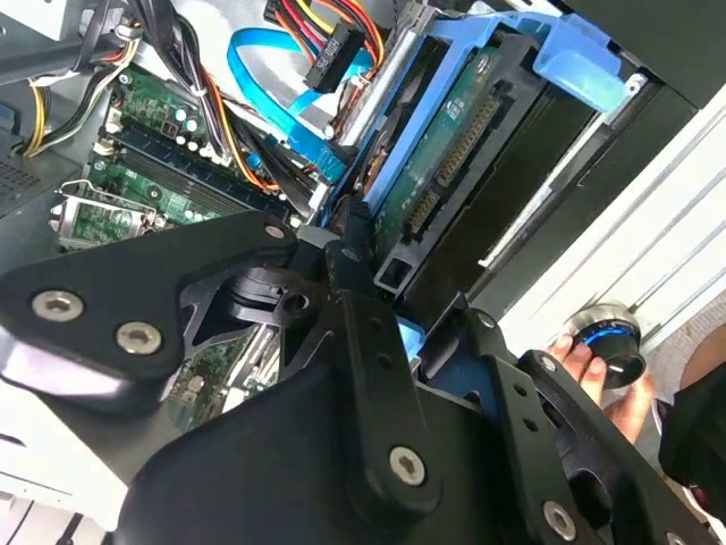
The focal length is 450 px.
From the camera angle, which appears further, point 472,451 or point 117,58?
point 117,58

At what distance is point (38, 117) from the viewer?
0.981 feet

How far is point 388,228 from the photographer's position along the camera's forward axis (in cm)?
13.7

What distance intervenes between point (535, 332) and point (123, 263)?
434 mm

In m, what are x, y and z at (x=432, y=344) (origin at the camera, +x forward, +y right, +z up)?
(0.125, 0.020, -0.021)

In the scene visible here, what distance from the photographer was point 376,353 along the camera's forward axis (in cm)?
8.1

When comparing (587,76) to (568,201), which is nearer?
(587,76)

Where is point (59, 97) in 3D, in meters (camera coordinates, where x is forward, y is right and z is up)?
(0.326, -0.220, 0.127)

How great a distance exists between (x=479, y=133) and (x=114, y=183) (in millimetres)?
325

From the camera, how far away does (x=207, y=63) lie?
0.322m

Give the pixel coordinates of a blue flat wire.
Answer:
(260, 98)

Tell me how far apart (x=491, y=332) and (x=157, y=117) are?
302 millimetres

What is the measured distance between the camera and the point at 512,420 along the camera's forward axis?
0.267 ft

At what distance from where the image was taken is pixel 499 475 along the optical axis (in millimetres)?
74

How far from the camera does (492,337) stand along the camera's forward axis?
118mm

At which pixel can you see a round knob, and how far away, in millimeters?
(609, 340), 407 millimeters

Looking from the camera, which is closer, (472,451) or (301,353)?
(472,451)

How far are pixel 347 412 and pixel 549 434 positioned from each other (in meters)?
0.040

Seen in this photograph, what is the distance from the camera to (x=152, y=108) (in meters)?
0.322
